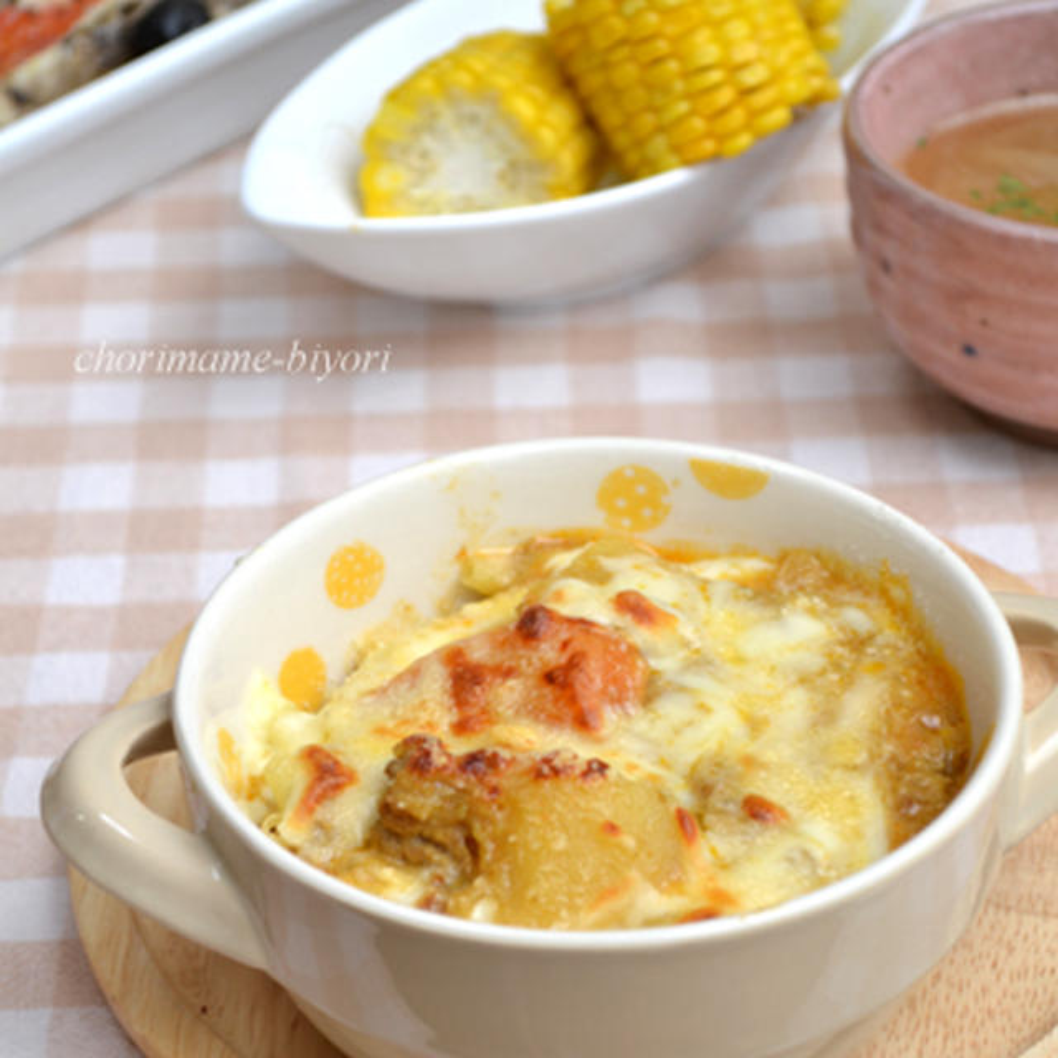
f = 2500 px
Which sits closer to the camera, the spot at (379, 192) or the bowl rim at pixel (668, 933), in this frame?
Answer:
the bowl rim at pixel (668, 933)
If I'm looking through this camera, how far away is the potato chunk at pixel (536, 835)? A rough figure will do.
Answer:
14 in
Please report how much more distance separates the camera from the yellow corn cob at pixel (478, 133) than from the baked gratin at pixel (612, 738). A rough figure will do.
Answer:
8 in
